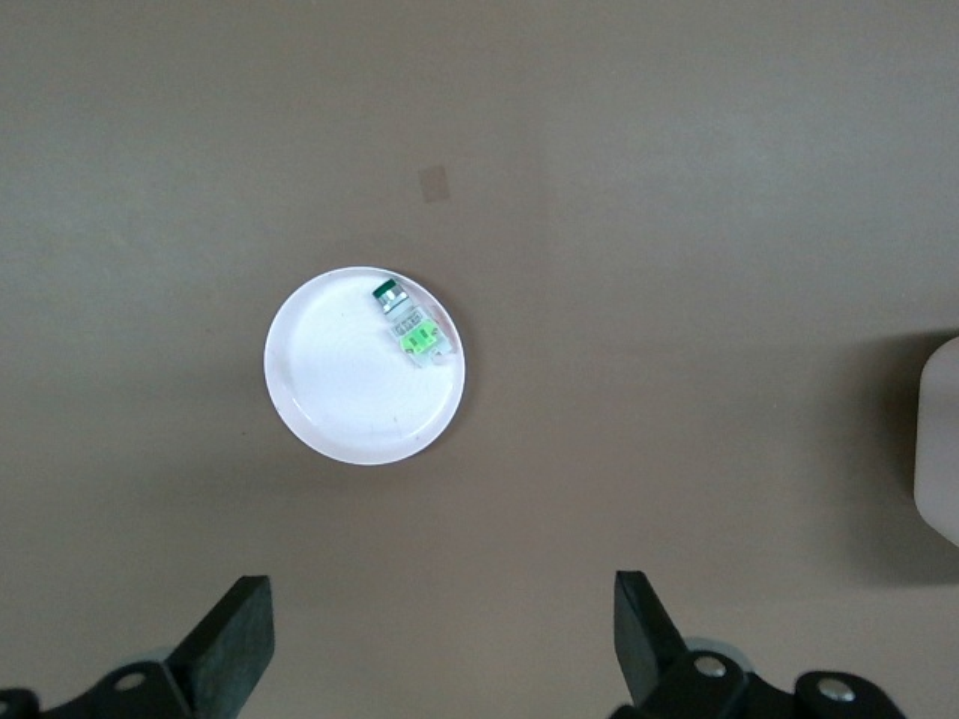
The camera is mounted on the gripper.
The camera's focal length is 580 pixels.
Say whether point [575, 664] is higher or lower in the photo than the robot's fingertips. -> Lower
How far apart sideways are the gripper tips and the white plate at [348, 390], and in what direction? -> Left by 0.120 meters
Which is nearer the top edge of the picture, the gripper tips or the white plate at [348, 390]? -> The white plate at [348, 390]
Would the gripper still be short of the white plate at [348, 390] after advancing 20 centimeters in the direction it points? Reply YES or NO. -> YES
